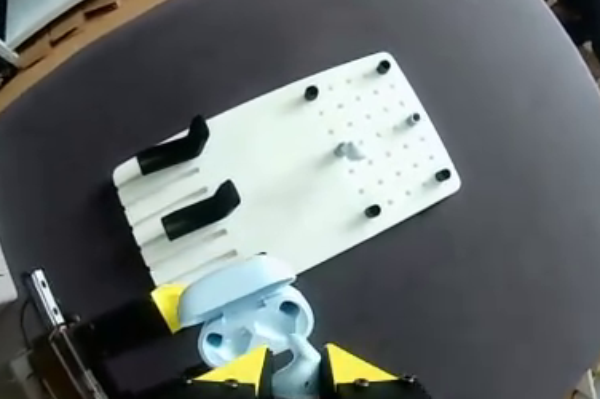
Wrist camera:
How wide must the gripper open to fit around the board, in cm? 15.8cm
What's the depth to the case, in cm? 13.0cm
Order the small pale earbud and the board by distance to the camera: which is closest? the small pale earbud
